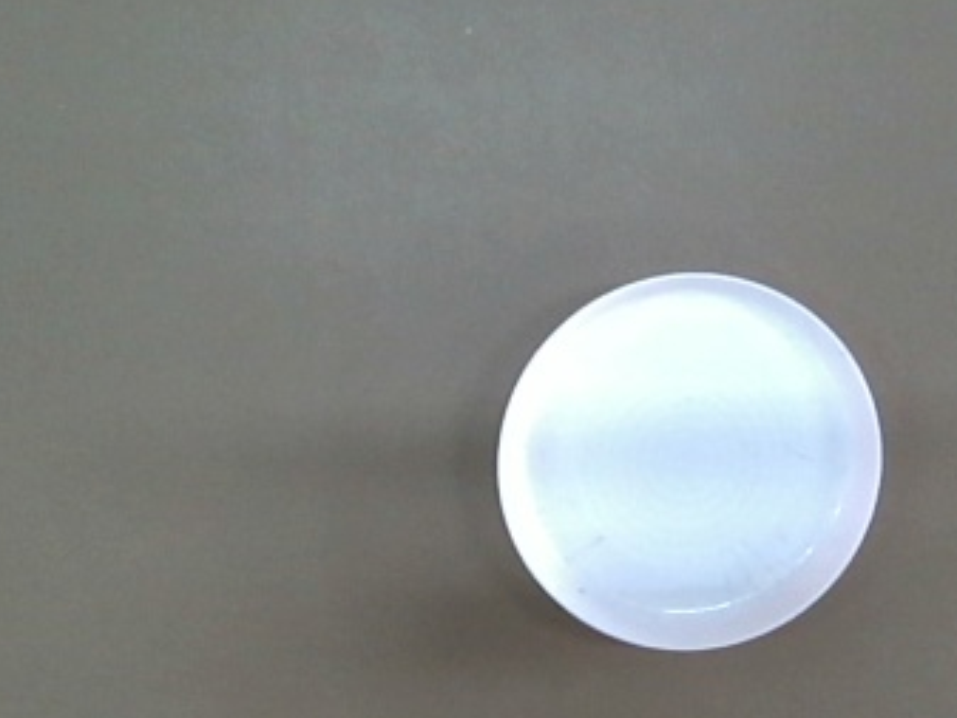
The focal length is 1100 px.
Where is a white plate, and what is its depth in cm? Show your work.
Position in the image: (688, 464)
Endpoints: (555, 597), (826, 326)
Apparent span = √((826 - 555)² + (597 - 326)²) = 383 px
Physical span ≈ 18.5 cm
Depth = focal length × physical span / apparent span = 1100 × 18.5 / 383 = 53.1 cm
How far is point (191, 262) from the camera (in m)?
0.52
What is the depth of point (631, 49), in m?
0.51
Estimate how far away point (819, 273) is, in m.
0.53
